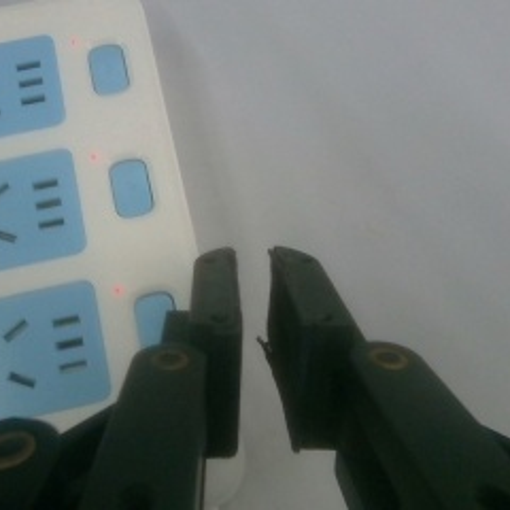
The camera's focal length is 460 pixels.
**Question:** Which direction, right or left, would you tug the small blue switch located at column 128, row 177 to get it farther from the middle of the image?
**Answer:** Left

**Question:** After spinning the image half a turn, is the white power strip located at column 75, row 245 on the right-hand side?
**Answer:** Yes

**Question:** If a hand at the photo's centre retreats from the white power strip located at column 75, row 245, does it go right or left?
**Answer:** Right

